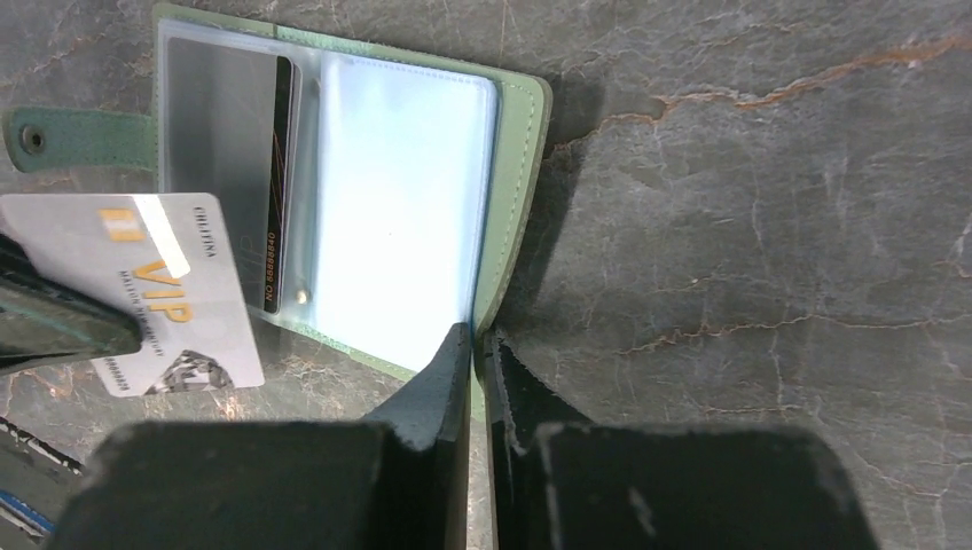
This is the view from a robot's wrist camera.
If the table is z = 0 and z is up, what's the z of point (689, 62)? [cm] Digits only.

0.0

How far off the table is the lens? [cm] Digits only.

13.4

